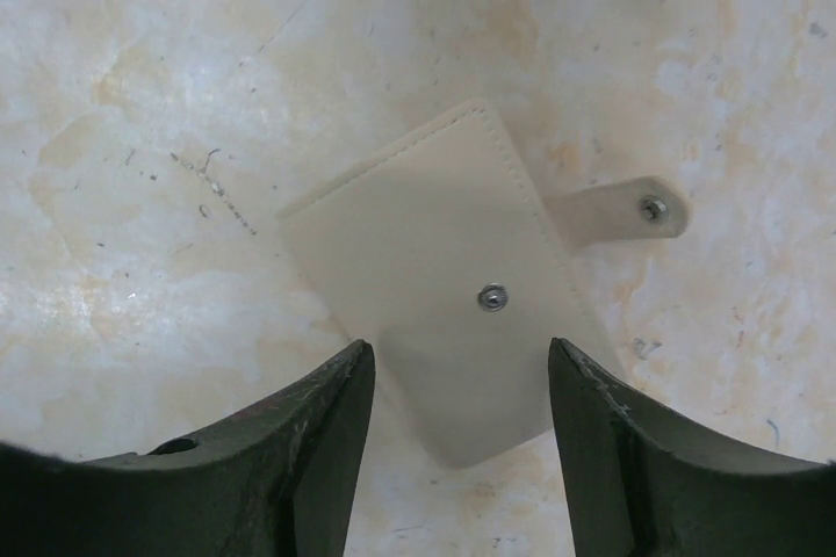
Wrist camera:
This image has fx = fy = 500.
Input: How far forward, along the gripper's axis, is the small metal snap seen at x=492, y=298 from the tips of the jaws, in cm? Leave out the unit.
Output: 1.1
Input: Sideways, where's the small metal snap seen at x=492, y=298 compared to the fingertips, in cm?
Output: right 0.9
